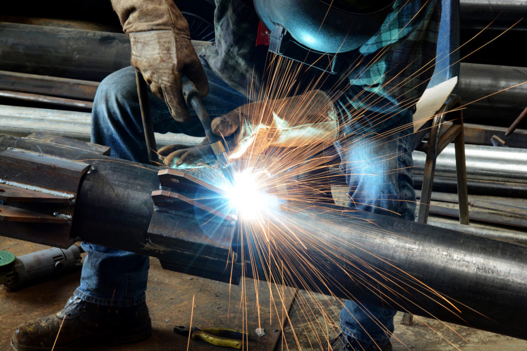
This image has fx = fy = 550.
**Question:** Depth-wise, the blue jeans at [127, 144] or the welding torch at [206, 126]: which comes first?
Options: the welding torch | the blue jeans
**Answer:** the welding torch

